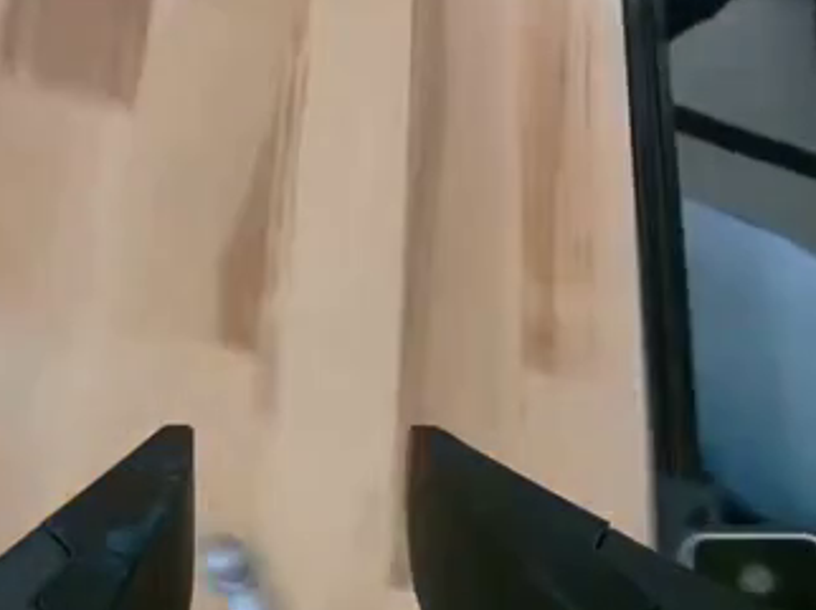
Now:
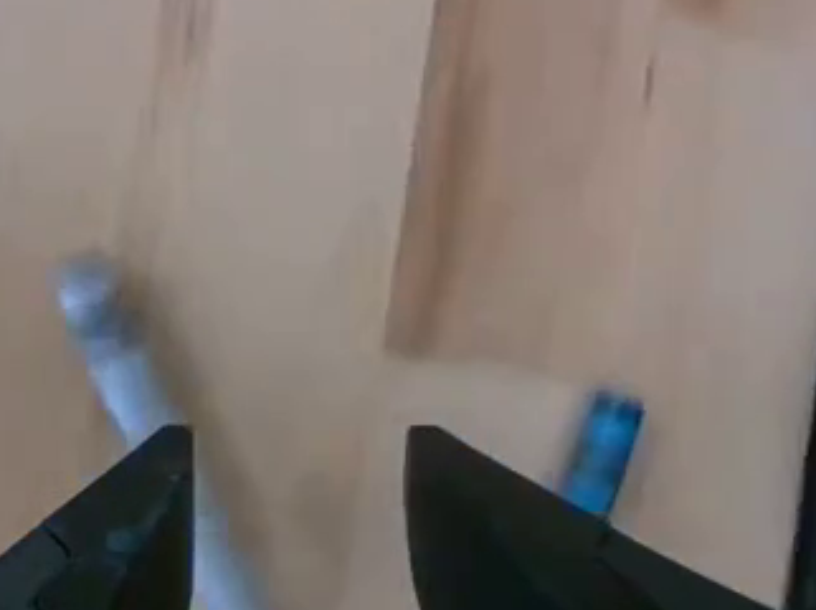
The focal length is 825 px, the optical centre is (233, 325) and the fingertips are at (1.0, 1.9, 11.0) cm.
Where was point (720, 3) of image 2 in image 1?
[554, 365]
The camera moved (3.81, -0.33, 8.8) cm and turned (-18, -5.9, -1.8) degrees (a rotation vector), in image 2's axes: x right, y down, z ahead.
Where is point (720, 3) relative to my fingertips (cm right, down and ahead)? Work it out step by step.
Same point in image 1: (554, 365)
Lens distortion: small
Corrected for the turn = (554, 365) rotated by (18, 5.9, 1.8) degrees = (673, 108)
Parallax in y = 108 - 3 = 105 px
Pixels from centre = 108 - 325 = -217 px
Depth = (focal length * move down - pixels from centre * move ahead) / parallax = (825 * (-0.33) - (-217) * 8.8) / 105 = (-272.25 - (-1909.6)) / 105 = 1637.35 / 105 = 15.6 cm
Right of the camera ~ 9.4 cm
Down from the camera ~ -6.2 cm
Offset = (right, down, depth) - fingertips = (9.4, -6.2, 15.6) - (1.0, 1.9, 11.0) = (8.4, -8.1, 4.6) cm
Between the fingers? no
